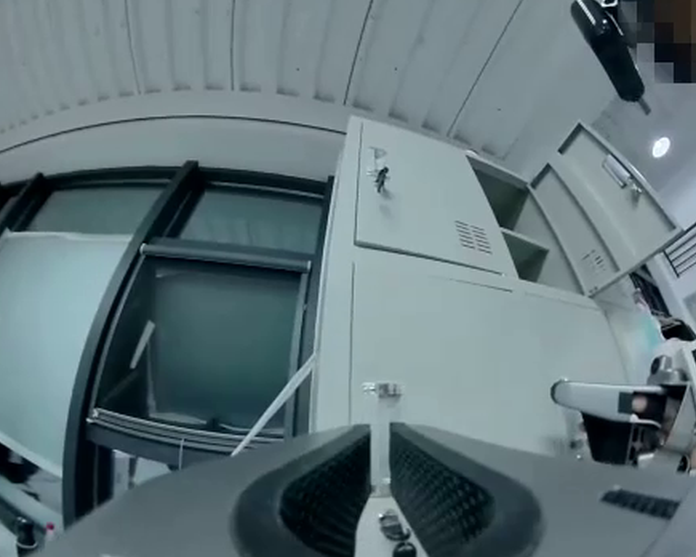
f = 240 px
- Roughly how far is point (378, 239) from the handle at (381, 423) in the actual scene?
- 23.3 cm
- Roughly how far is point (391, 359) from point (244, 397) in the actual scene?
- 97.1 cm
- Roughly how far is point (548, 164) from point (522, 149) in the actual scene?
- 122.6 cm
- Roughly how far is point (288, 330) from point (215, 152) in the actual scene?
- 124.6 cm
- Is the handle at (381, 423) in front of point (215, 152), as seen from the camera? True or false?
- True
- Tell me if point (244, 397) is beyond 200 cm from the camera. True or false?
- False
